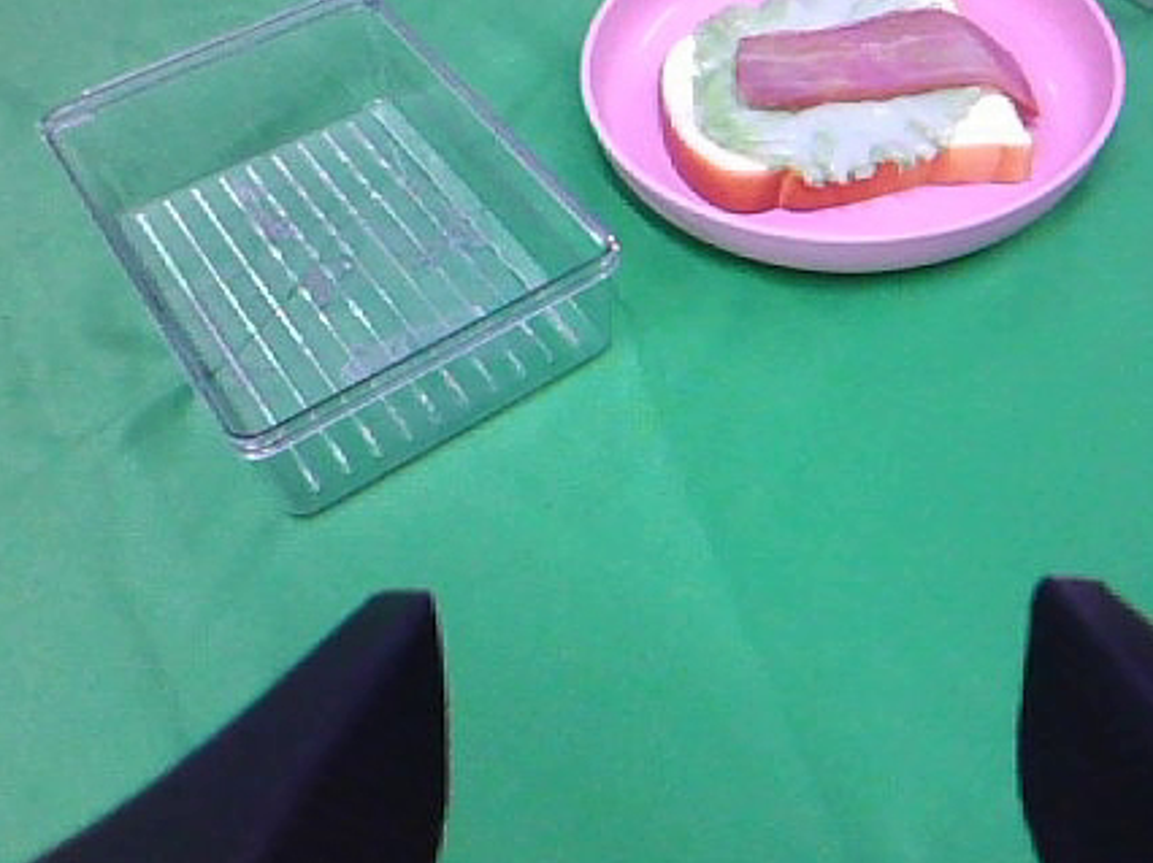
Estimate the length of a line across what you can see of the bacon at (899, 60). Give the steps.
Physical size: about 11.0 cm
Endpoints: (737, 54), (1018, 66)
Size in the image = sqrt((1018 - 737)^2 + (66 - 54)^2) = 281 px
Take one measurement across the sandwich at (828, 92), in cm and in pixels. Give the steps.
Physical size: about 14.2 cm
Endpoints: (660, 115), (1020, 67)
Size in the image = sqrt((1020 - 660)^2 + (115 - 67)^2) = 363 px
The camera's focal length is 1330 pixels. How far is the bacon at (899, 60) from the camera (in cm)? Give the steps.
Depth = focal length * physical size / size in the image = 1330 * 11.0 / 281 = 52.1 cm
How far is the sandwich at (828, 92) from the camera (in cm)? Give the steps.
Depth = focal length * physical size / size in the image = 1330 * 14.2 / 363 = 52.0 cm
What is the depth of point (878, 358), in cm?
46.5
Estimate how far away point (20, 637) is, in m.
0.41
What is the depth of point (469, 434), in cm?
44.9
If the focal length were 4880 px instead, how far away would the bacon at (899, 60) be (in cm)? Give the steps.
Depth = focal length * physical size / size in the image = 4880 * 11.0 / 281 = 191.0 cm
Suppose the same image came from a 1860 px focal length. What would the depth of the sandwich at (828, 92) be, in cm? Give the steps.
Depth = focal length * physical size / size in the image = 1860 * 14.2 / 363 = 72.8 cm
